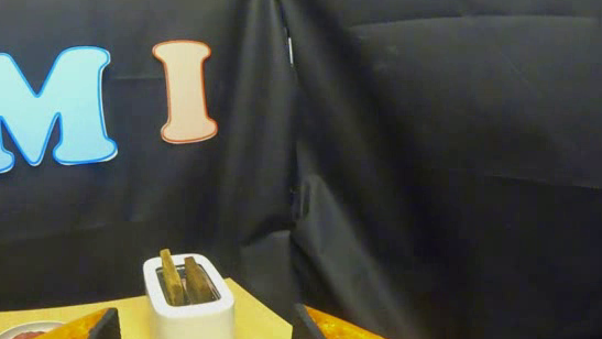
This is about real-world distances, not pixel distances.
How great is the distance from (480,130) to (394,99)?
0.24m

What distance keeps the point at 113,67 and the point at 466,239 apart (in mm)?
969

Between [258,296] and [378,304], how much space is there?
362mm

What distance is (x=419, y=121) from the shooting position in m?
0.82

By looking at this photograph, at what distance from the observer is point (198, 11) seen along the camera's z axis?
923 millimetres

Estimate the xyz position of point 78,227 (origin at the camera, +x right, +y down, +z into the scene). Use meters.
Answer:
(-0.507, 0.159, 0.693)

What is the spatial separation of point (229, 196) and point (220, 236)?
0.13m

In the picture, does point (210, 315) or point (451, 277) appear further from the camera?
point (451, 277)

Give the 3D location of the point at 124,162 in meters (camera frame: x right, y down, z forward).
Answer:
(-0.422, -0.020, 0.779)

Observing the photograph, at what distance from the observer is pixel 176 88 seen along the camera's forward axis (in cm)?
86.8

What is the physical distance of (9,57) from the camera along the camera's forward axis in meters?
0.55

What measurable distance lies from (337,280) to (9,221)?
86.3 cm

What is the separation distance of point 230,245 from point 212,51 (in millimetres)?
654

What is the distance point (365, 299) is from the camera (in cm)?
91.5

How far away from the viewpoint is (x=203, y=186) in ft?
3.09

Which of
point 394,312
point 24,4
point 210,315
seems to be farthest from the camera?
point 394,312

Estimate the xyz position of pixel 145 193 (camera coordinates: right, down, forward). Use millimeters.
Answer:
(-383, 69, 818)

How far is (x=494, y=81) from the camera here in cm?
67.9

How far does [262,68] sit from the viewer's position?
3.440 feet

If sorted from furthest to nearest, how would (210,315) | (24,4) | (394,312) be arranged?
(394,312) → (24,4) → (210,315)

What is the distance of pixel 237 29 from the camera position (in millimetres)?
1012

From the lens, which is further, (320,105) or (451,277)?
(320,105)
